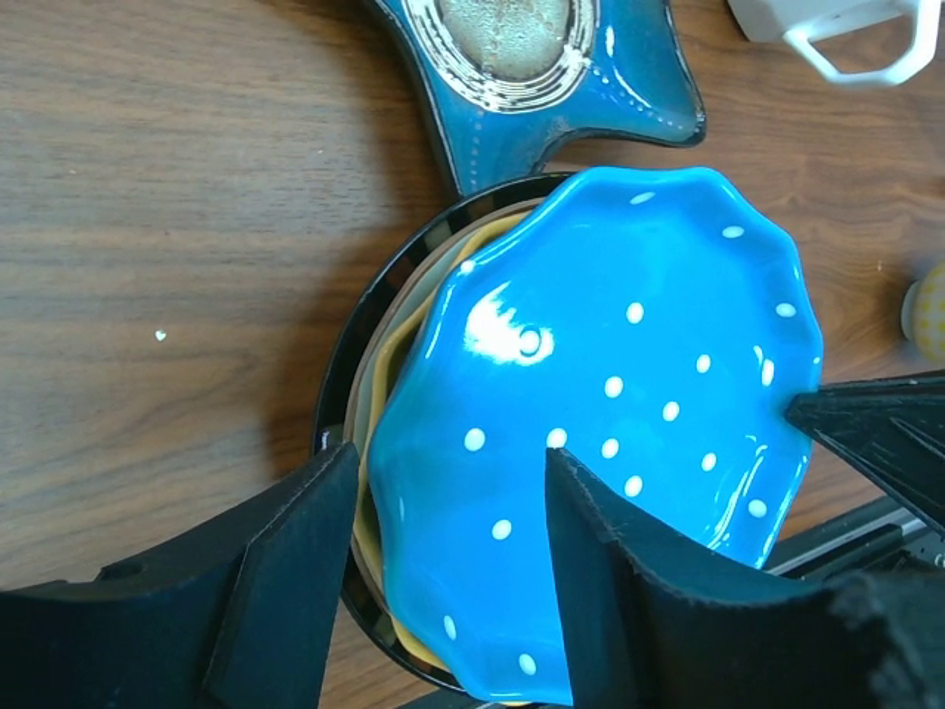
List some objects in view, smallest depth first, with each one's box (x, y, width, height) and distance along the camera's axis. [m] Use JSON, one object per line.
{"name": "yellow plate", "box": [359, 213, 168, 458], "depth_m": 0.160}
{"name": "black plate", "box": [312, 173, 259, 518], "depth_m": 0.177}
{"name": "blue ceramic spoon rest", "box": [372, 0, 332, 195], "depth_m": 0.258}

